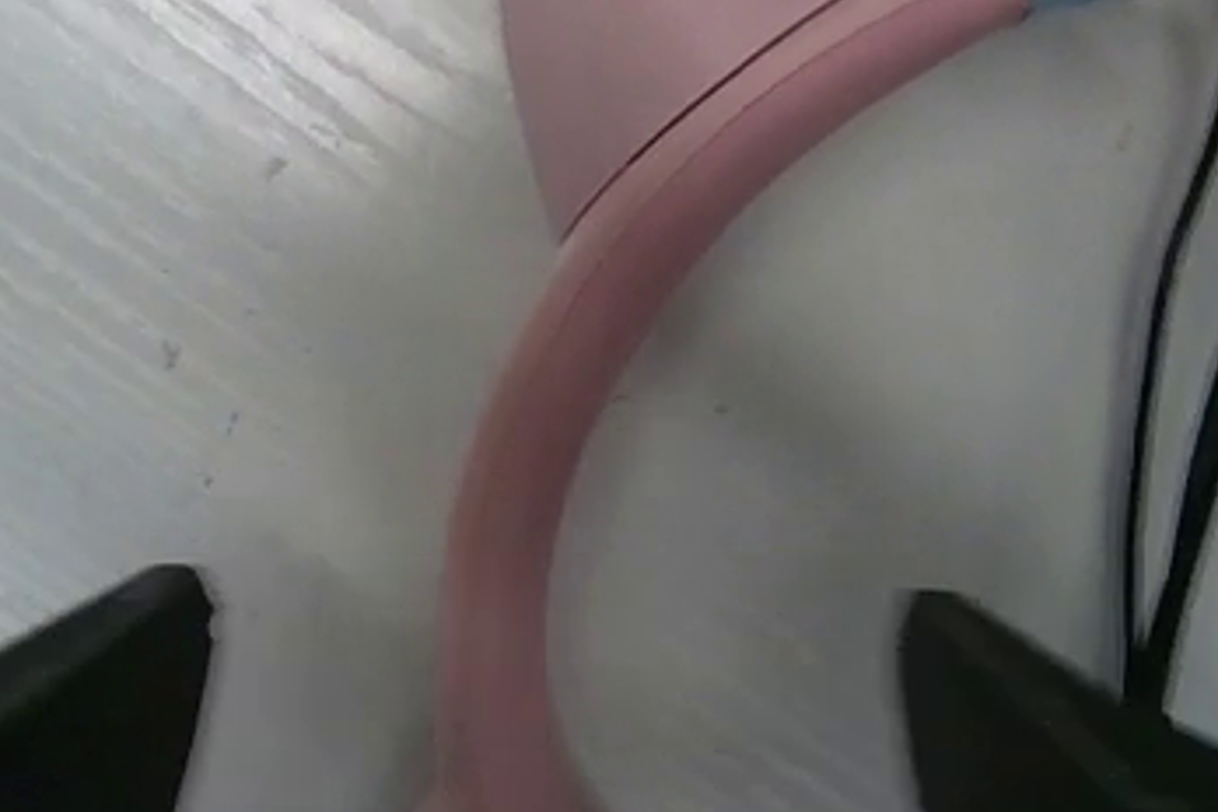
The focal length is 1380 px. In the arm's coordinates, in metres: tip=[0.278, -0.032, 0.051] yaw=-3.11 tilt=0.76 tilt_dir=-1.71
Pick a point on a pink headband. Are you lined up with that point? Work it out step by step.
Pink headband: pixel (698, 19)
Where the gripper would land if lowered vertically: (527, 568)
Gap right in the image ≈ 0.022 m
Gap up in the image ≈ 0.067 m
Image right, in the arm's axes = (cos(yaw), sin(yaw)) = (cos(-3.11), sin(-3.11)) = (-1.000, -0.032)
Image up, in the arm's axes = (-sin(yaw), cos(yaw)) = (0.032, -1.000)
Move = gap right × image right + gap up × image up = 0.022 × (-1.000, -0.032) + 0.067 × (0.032, -1.000) = (-0.020, -0.068) m
Target = tip + move = (0.278, -0.032) + (-0.020, -0.068) = (0.258, -0.100) m
Length of the move = √((-0.020)² + (-0.068)²) = 0.071 m
Lined up (within 0.02 m)? 0.071 ≥ 0.02, so no
